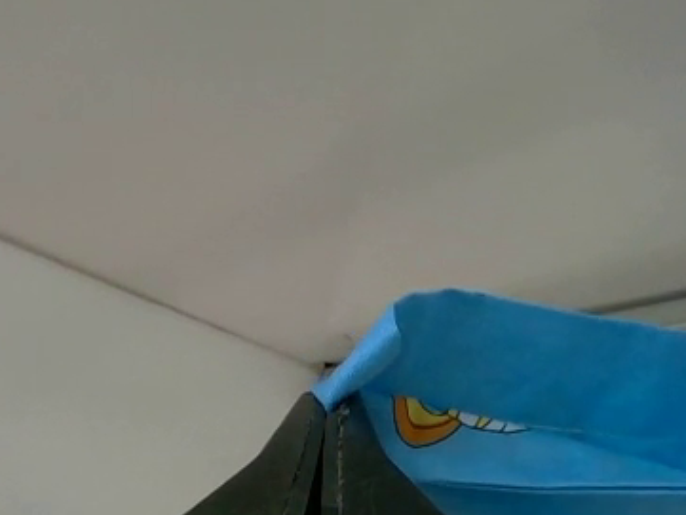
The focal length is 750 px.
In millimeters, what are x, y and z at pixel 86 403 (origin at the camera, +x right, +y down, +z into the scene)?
(-273, 156, 794)

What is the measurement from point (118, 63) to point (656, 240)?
0.391 meters

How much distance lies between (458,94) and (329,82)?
0.258 ft

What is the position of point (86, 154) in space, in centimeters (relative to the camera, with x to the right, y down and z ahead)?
(-19.8, -7.9, 59.1)

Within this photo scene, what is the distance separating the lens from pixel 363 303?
29.39 inches

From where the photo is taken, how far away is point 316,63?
1.486 ft

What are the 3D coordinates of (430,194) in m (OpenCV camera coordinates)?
(0.064, -0.045, 0.552)

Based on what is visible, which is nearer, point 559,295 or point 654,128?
point 654,128

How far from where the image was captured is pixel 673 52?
0.391 m

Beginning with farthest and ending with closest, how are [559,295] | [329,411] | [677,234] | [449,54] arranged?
1. [559,295]
2. [677,234]
3. [449,54]
4. [329,411]

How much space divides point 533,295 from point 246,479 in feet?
1.945

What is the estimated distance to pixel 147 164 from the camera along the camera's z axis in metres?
0.590

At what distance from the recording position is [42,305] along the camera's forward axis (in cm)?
79.2

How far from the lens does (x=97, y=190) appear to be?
25.31 inches

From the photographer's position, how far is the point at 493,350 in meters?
0.179

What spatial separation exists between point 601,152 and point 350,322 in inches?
15.01

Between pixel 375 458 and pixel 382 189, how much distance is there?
1.509ft

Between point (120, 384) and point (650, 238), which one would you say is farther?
point (120, 384)

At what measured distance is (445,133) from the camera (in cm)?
48.7

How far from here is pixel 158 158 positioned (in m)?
0.578

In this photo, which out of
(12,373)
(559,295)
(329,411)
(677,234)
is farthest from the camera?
(12,373)

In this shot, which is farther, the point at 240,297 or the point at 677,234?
the point at 240,297

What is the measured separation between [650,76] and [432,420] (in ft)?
1.009
